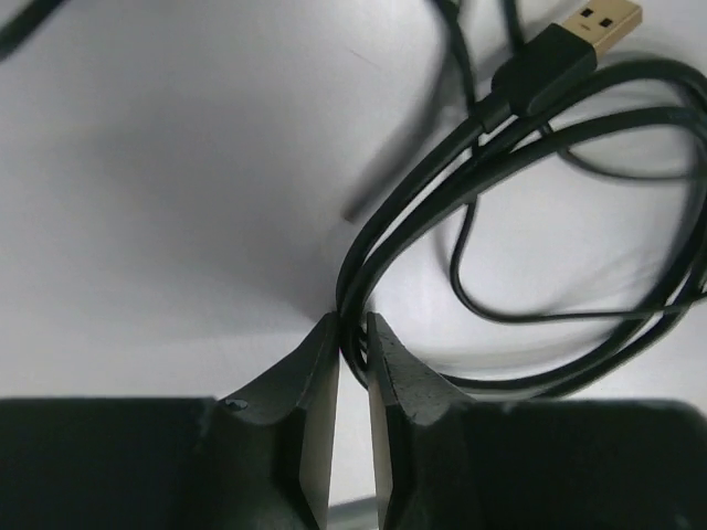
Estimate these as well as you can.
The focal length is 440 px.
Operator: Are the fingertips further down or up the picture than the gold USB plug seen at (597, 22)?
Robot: In the picture, the fingertips appear further down.
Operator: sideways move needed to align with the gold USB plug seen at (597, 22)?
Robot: 2.3 inches to the right, more or less.
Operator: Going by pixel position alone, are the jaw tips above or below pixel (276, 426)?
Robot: In the 2D image, the jaw tips are above pixel (276, 426).
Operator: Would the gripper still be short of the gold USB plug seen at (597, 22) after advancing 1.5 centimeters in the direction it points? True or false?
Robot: true
